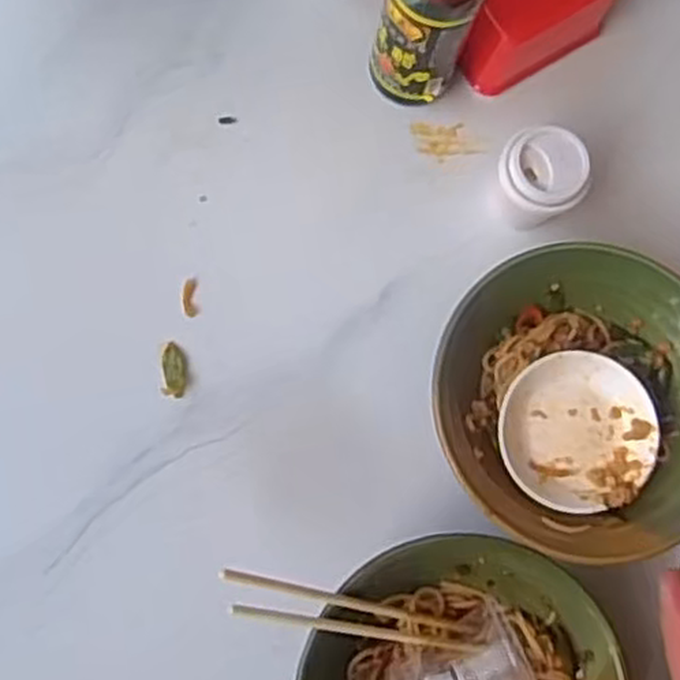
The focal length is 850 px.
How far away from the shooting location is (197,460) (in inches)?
22.49

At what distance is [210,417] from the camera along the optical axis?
57.5cm

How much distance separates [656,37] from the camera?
24.48 inches

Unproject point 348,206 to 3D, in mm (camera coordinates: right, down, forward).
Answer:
(6, -97, 606)

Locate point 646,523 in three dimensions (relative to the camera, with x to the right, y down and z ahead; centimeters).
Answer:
(18.8, 11.1, 53.0)

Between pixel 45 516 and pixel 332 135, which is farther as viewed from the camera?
pixel 332 135

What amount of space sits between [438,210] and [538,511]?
219mm

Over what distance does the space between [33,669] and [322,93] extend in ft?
1.433

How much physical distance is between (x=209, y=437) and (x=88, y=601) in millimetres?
129

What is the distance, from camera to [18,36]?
588 mm

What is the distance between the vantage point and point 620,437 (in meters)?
0.548

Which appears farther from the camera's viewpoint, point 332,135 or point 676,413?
point 332,135

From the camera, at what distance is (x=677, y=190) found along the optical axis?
605 mm

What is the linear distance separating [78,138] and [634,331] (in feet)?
1.329

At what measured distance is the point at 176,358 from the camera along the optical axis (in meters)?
0.575

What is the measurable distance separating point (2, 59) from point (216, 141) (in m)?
0.160

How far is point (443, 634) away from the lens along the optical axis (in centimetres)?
52.4

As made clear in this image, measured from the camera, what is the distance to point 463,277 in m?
0.600

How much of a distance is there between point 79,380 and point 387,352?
20.9cm

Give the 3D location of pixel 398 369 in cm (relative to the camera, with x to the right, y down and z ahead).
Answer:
(4.0, 1.9, 58.9)

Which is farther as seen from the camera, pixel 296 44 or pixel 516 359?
pixel 296 44
